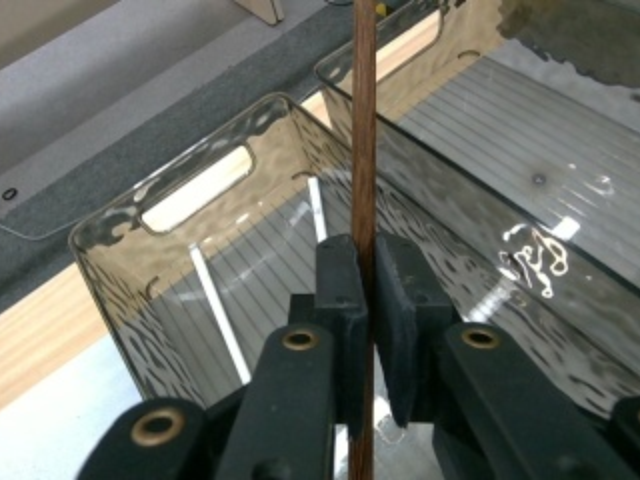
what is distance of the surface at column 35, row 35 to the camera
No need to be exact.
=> Depth: 125 centimetres.
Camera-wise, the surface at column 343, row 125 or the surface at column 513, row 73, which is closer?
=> The nearer one is the surface at column 343, row 125.
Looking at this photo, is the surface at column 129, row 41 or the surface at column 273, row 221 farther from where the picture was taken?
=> The surface at column 129, row 41 is farther.
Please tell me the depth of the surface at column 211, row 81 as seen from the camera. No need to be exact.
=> I'd estimate 158 centimetres.
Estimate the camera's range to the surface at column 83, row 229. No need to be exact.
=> About 25 centimetres.
